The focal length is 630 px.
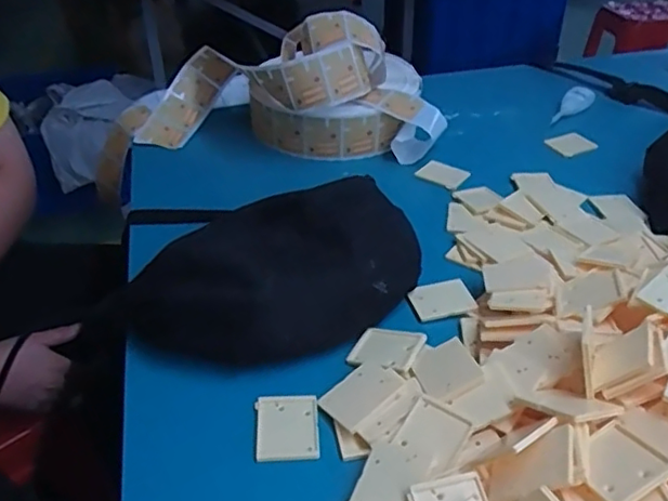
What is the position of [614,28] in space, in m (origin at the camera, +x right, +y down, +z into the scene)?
(0.984, -0.779, 2.211)

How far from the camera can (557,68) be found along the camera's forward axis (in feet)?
3.059

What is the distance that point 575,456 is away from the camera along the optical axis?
0.349 metres

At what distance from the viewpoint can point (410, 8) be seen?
2409 millimetres

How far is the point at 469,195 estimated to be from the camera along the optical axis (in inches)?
26.77

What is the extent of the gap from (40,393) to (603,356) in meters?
0.592

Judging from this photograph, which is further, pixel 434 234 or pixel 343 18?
pixel 343 18

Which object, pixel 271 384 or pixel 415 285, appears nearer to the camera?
pixel 271 384

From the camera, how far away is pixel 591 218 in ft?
2.096

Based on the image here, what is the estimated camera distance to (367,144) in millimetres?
744

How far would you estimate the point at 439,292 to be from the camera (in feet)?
1.790

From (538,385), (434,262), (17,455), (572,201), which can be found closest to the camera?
(538,385)

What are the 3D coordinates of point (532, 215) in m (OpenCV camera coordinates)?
(0.201, -0.035, 0.642)

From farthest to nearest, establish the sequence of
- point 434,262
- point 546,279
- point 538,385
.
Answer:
point 434,262
point 546,279
point 538,385

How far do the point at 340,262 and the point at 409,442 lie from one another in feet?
0.515

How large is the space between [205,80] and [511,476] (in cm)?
63.9

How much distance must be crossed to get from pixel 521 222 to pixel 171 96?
0.447m

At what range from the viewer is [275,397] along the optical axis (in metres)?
0.450

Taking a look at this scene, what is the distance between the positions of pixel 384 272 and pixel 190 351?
17.5cm

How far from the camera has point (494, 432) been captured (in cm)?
41.1

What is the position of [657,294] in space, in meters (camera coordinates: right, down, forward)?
(0.222, 0.030, 0.436)

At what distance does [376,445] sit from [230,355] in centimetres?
12.2

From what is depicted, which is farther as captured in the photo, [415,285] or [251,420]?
[415,285]
